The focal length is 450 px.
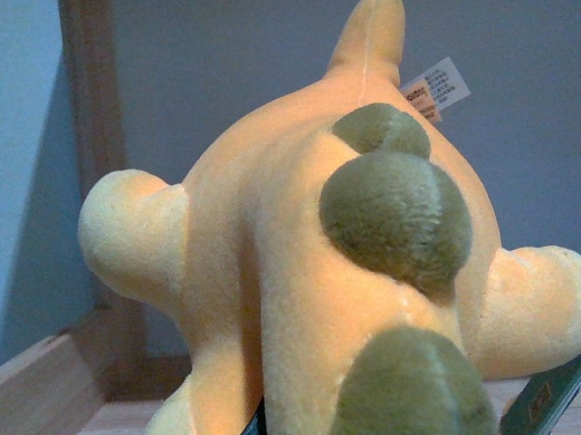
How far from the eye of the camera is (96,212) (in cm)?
14.3

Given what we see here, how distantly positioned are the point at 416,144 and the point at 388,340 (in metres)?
0.040

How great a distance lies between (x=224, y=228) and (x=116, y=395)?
338 millimetres

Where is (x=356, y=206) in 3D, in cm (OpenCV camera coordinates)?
(1.0, -0.2, 6.5)

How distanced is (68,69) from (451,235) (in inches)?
17.04

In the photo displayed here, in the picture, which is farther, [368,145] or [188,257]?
[188,257]

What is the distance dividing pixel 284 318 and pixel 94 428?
34.1 cm

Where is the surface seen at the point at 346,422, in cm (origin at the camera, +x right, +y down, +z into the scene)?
(0.7, 2.5, 5.4)

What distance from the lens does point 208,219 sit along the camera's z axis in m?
0.123

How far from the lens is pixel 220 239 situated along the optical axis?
116 millimetres

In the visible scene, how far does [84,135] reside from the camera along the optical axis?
0.410 metres

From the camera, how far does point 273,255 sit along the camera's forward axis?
0.247ft

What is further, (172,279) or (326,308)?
(172,279)

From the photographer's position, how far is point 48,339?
32.7 centimetres

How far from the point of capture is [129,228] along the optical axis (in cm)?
13.7

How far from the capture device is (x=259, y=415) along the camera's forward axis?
0.070 m

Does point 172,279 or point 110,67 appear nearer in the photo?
point 172,279

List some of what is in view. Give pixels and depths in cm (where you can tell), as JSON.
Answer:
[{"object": "orange-yellow plush toy", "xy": [329, 273], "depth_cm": 6.6}, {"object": "white tag", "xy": [437, 88]}]
